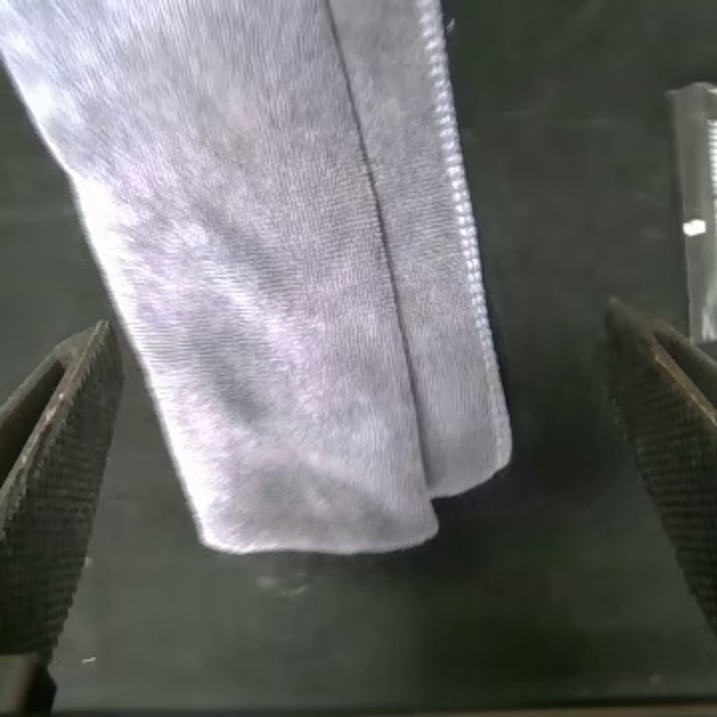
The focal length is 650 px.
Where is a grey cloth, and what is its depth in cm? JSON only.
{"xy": [245, 120], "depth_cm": 16.2}
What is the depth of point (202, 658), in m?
0.235
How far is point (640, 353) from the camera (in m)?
0.104
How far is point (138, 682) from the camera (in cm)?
23.8
